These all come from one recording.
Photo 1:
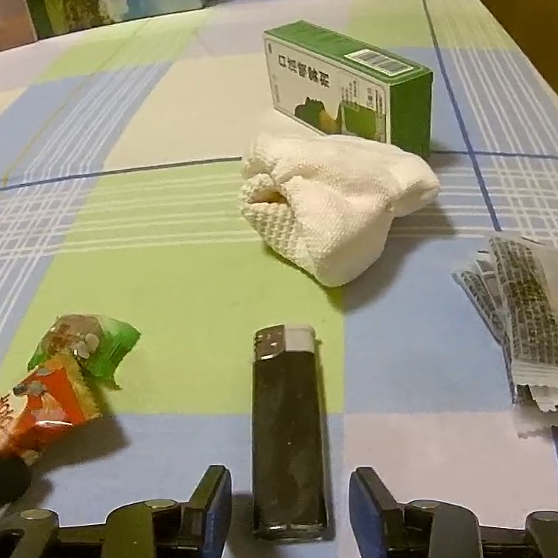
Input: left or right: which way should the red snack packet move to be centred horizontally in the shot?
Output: right
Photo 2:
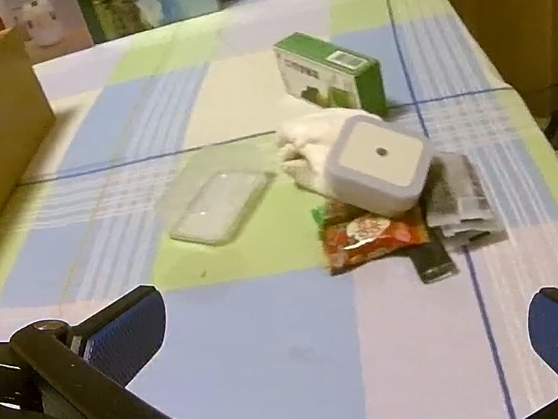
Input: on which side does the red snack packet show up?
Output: right
